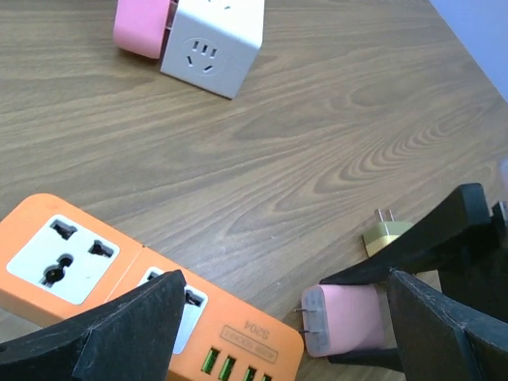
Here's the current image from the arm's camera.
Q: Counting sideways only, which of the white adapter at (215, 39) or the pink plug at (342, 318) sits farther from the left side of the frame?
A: the pink plug
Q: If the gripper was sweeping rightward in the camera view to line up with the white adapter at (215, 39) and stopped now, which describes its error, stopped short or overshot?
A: overshot
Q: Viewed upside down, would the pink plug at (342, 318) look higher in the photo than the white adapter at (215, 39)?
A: yes
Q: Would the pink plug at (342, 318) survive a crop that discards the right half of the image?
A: no
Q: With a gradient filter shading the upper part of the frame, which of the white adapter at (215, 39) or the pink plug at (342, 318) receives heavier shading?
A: the white adapter
